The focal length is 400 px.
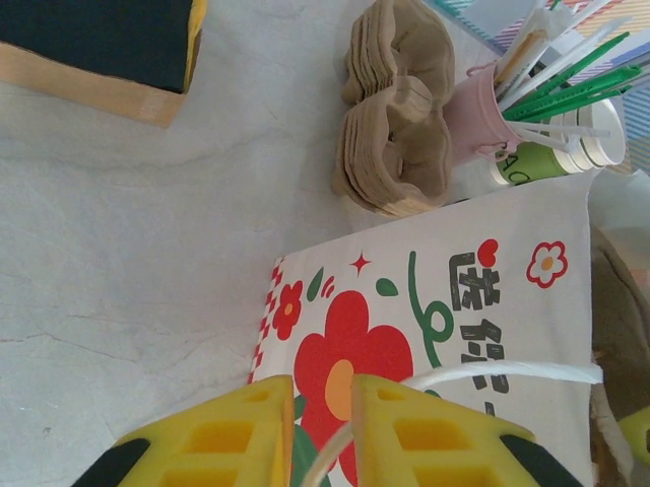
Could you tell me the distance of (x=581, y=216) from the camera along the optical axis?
13.2cm

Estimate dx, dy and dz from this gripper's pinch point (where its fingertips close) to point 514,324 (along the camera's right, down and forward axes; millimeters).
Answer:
(70, -7, 50)

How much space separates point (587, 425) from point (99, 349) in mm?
280

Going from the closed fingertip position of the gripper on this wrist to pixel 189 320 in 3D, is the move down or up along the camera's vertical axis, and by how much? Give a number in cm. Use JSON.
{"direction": "down", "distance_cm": 2.4}

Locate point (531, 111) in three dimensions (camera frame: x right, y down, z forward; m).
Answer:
(0.238, -0.150, 0.443)

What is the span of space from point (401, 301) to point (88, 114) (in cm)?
26.3

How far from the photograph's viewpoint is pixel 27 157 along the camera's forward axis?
0.27m

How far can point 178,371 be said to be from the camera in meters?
0.30

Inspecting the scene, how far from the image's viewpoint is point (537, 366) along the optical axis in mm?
124

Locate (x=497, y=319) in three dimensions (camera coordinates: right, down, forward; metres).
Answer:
(0.067, 0.028, 0.150)

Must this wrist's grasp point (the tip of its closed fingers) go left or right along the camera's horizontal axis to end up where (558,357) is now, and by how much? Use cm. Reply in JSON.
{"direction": "right", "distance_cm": 7.6}

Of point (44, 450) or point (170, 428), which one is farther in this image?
point (44, 450)

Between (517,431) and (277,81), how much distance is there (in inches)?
15.21

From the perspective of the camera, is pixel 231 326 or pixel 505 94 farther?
pixel 505 94

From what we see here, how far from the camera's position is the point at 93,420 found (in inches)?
10.46

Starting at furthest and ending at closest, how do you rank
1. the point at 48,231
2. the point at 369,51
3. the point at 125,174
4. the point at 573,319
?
1. the point at 369,51
2. the point at 125,174
3. the point at 48,231
4. the point at 573,319

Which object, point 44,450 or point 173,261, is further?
point 173,261

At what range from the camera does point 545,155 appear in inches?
19.83

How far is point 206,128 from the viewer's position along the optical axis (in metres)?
0.34

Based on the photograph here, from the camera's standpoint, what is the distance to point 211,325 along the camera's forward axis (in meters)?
0.32

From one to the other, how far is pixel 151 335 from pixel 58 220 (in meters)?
0.10

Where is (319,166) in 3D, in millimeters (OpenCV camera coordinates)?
(0, -79, 405)

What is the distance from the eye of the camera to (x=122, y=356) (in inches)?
11.05

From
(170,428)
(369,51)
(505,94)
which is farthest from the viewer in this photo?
(505,94)

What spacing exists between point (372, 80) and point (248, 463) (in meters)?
0.37

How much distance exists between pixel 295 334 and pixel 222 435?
0.21 metres

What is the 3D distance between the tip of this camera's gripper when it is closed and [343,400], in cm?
13.0
